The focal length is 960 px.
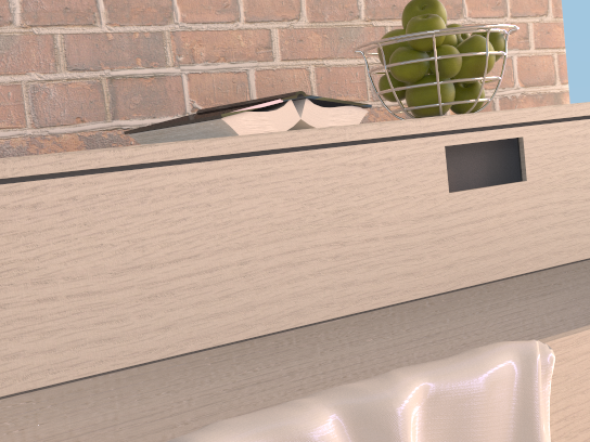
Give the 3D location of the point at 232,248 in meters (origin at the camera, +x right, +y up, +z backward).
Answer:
(-0.05, -0.02, -0.75)

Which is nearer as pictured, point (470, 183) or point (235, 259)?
point (235, 259)

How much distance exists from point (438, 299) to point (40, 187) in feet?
1.78

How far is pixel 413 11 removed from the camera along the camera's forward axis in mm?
1189

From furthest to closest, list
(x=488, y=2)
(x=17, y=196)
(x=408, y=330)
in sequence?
(x=488, y=2) > (x=408, y=330) > (x=17, y=196)

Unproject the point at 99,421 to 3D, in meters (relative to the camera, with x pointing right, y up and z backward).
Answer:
(-0.17, -0.18, -0.83)

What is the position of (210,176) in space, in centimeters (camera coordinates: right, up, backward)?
(-6, 3, -74)

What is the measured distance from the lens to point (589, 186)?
1.00 meters

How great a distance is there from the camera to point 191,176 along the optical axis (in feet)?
2.39

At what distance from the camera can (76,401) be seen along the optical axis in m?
0.82

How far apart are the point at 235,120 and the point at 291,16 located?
0.52 m

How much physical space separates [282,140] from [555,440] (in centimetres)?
31

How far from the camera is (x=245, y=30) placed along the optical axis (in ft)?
4.28

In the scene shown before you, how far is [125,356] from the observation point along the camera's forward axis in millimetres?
693

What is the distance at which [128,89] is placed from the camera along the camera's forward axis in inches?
47.2

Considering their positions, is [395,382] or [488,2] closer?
[395,382]

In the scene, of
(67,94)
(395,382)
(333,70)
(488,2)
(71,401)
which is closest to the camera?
(395,382)

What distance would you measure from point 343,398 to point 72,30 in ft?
2.49

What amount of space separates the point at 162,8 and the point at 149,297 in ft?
2.04

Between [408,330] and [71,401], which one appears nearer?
[71,401]

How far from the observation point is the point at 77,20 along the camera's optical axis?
1.16 meters

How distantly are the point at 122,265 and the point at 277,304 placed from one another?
5.6 inches

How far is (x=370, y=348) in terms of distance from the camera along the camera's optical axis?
1012 mm
